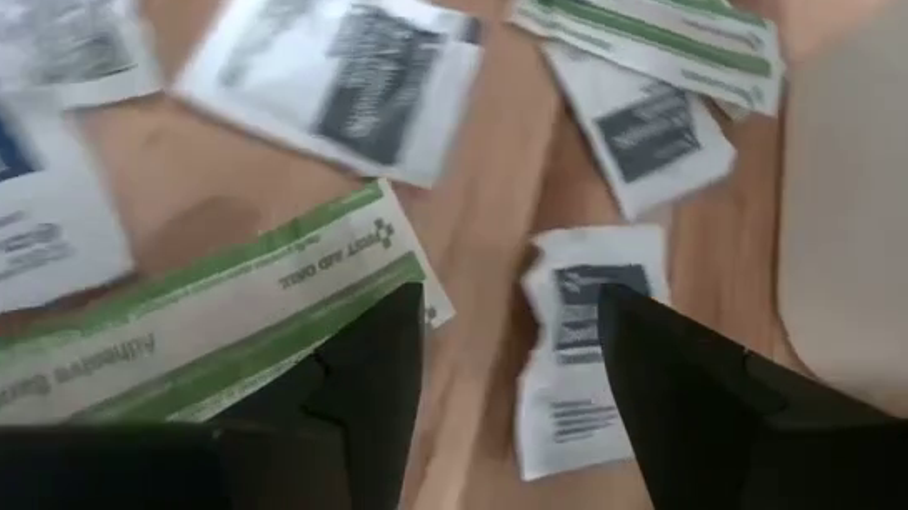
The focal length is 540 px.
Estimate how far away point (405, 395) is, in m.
0.087
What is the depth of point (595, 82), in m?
0.151
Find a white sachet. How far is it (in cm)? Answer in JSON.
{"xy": [570, 429], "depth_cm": 12.0}
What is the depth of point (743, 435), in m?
0.060
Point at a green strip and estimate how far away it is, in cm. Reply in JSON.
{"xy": [164, 395], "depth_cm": 8.9}
